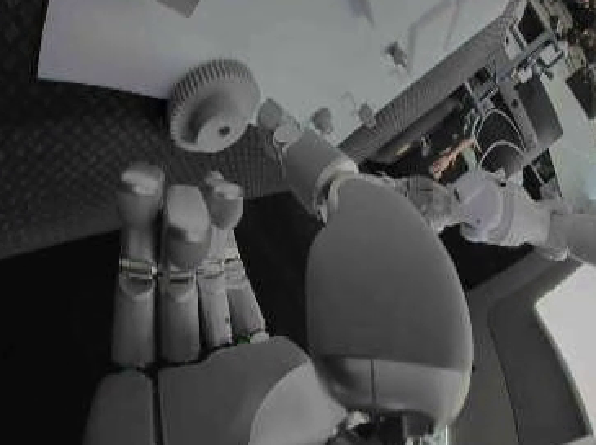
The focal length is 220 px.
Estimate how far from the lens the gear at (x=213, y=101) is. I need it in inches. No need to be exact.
About 5 in
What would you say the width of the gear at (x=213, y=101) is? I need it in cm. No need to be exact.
About 6 cm
